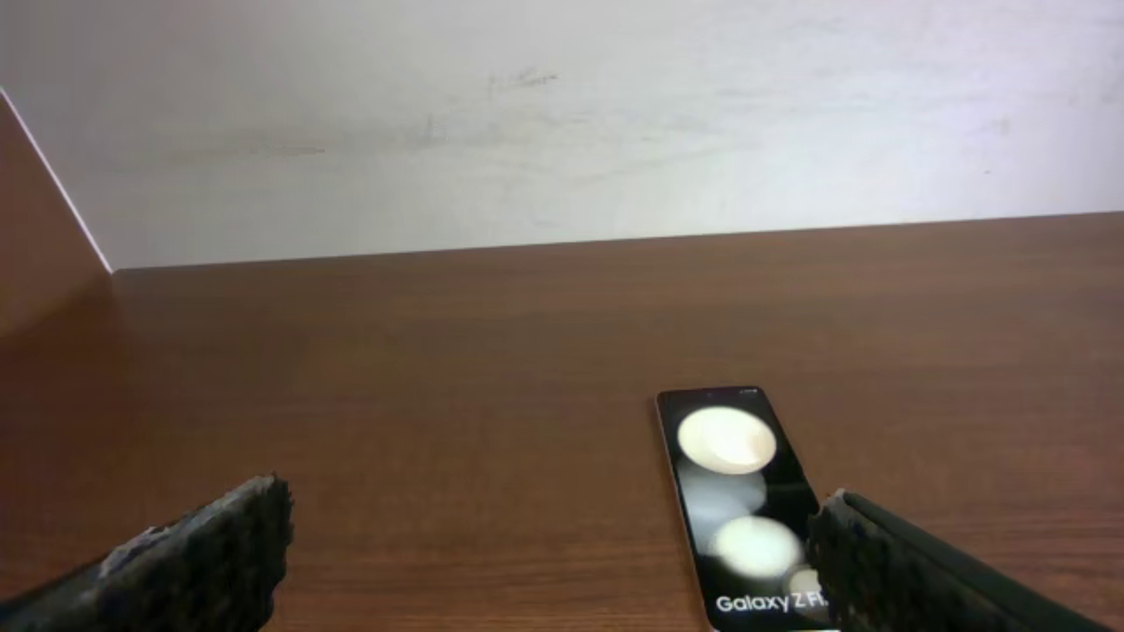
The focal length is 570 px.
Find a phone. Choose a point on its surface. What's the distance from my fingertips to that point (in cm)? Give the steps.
Where the fingertips would meet: pixel (557, 519), depth ≈ 9.5 cm
Phone: pixel (743, 490), depth ≈ 30.2 cm
Forward = object depth - fingertip depth = 30.2 - 9.5 = 20.7 cm
Right of the fingertips ≈ 9.7 cm
Down from the fingertips ≈ 5.8 cm
Straight-line distance = √(forward² + right² + down²) = √(20.7² + 9.7² + 5.8²) = 23.6 cm
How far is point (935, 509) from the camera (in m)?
0.287
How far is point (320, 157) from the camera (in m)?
0.582
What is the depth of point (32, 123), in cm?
57.4
